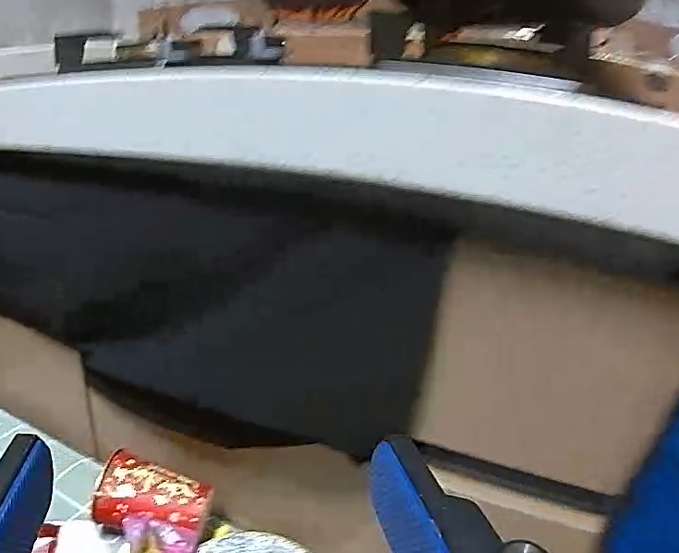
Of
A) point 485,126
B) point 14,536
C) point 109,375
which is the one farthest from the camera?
point 109,375

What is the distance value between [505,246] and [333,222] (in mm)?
98

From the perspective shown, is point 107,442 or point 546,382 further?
point 107,442

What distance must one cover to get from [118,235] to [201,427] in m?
0.15

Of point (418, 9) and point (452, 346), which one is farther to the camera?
point (418, 9)

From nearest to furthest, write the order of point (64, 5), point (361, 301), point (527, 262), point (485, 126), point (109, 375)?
1. point (485, 126)
2. point (527, 262)
3. point (361, 301)
4. point (109, 375)
5. point (64, 5)

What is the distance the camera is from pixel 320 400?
326 mm

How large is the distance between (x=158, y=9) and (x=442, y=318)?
0.92 m

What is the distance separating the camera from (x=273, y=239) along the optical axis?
336 millimetres

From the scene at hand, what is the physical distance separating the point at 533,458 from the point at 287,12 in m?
0.80

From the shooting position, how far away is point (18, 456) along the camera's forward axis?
3.58 inches

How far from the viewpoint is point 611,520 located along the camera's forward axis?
0.29 m

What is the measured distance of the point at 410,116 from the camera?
0.26 metres

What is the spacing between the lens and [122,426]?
471 mm

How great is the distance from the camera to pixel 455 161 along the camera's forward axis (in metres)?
0.26

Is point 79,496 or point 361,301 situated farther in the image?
point 79,496

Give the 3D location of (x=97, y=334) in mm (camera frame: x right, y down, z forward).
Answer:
(-192, 46, 422)

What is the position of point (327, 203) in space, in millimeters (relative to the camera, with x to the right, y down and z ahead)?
(-6, -42, 327)

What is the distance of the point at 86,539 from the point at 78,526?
0.035ft

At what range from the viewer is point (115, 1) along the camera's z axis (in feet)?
3.25

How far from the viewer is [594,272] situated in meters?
0.27

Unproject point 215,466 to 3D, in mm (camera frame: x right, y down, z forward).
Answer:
(-95, 153, 430)

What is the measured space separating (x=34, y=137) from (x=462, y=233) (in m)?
0.31
